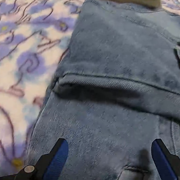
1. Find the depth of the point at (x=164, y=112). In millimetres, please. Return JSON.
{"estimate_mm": 145}
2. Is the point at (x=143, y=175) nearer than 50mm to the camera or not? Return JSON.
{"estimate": false}
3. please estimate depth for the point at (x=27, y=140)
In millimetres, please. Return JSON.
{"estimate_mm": 125}
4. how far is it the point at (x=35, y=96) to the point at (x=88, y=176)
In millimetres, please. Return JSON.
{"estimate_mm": 98}
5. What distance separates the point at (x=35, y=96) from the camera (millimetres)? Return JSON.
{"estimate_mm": 150}
